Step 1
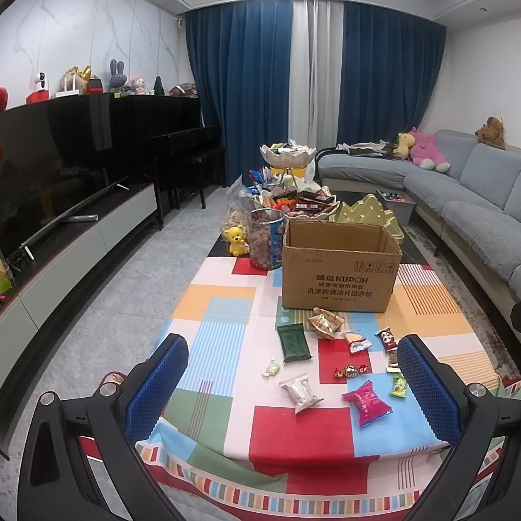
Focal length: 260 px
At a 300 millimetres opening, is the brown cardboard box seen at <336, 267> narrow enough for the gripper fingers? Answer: yes
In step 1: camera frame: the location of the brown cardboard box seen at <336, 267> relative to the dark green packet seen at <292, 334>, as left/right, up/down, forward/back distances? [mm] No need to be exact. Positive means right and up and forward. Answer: (84, 131, -1)
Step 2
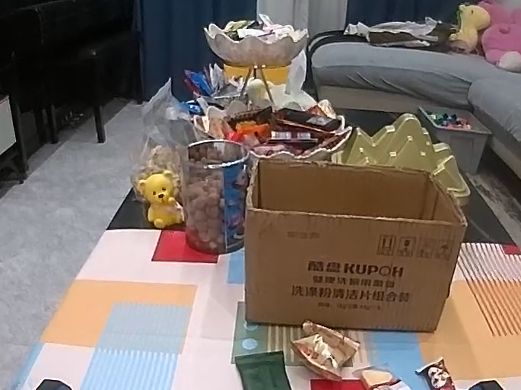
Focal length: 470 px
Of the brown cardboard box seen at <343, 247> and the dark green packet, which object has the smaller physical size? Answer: dark green packet
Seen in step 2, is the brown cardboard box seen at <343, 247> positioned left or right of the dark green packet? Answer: right
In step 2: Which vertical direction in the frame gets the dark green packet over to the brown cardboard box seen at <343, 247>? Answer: up
